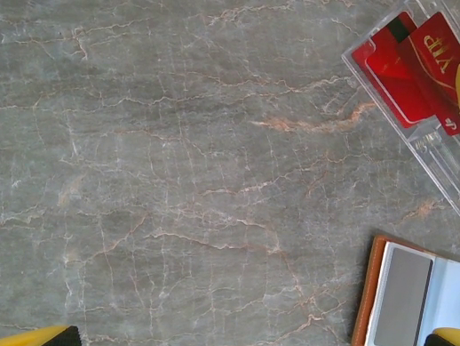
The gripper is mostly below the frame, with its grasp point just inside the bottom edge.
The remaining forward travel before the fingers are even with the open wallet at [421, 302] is 7 inches.
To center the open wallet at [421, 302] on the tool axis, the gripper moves 6 inches to the right and 5 inches down.
